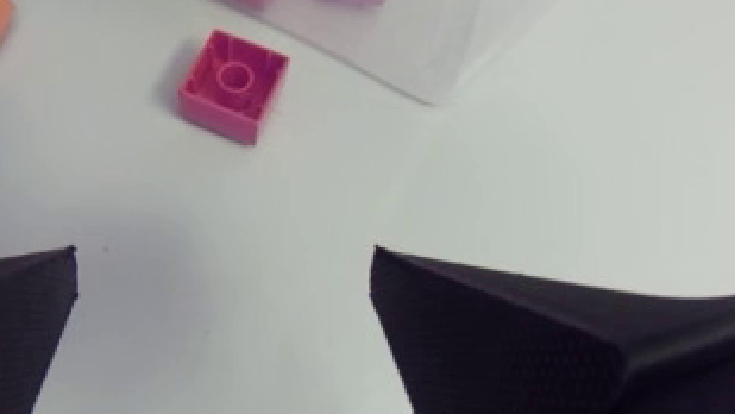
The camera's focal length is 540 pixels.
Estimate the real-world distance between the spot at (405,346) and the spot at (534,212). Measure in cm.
approx. 14.6 cm
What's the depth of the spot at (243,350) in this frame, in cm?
approx. 18.2 cm
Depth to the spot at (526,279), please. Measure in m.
approx. 0.082 m
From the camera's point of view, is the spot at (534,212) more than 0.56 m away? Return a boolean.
false
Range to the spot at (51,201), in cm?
approx. 17.7 cm
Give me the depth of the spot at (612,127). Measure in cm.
approx. 25.9 cm
